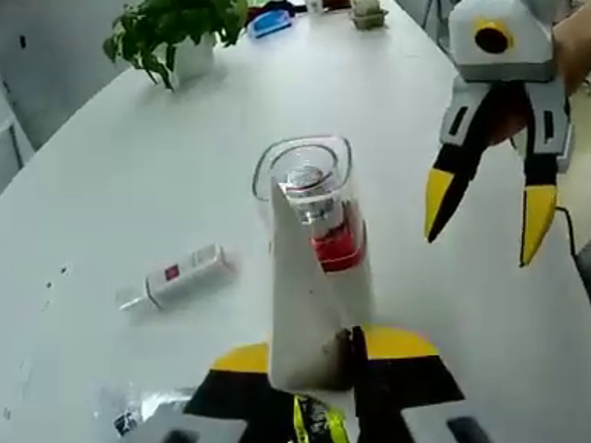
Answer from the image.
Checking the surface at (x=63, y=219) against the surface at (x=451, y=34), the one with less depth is the surface at (x=451, y=34).
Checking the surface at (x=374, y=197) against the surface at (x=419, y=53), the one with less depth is the surface at (x=374, y=197).
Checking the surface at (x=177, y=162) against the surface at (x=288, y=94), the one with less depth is the surface at (x=177, y=162).
